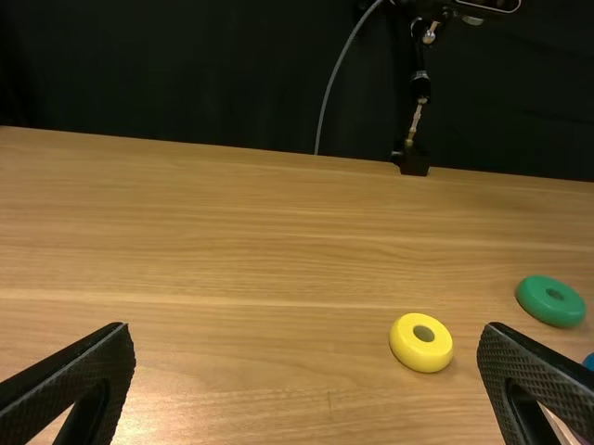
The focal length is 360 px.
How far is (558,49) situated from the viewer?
2.084ft

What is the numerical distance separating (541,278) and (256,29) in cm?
51.7

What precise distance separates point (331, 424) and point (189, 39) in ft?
1.856

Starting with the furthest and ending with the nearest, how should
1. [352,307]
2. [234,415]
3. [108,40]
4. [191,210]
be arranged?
[108,40]
[191,210]
[352,307]
[234,415]

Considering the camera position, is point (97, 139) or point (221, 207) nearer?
point (221, 207)

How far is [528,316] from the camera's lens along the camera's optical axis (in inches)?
13.52

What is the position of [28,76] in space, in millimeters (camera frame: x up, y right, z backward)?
(230, -433, -572)

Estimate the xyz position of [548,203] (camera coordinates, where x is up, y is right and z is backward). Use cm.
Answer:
(2.8, 40.3, -58.5)

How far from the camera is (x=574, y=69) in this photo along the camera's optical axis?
657 mm

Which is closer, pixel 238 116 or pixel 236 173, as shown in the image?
pixel 236 173

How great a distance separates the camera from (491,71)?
64.3cm

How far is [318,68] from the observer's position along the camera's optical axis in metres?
0.604

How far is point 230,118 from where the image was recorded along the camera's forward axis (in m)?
0.632

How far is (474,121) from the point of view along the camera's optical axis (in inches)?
27.05

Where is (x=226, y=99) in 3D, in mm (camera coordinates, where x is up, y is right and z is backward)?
(206, -124, -615)

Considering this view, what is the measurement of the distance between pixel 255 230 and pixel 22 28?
49.1 centimetres

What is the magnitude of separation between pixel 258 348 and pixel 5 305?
195 mm

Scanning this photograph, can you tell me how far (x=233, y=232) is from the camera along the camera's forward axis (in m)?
0.395

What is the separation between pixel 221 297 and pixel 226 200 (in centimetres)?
16.7

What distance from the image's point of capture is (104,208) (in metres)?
0.398

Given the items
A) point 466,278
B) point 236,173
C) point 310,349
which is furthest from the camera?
point 236,173

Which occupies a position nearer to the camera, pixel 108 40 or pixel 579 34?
pixel 108 40

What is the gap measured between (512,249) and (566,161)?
45.6cm
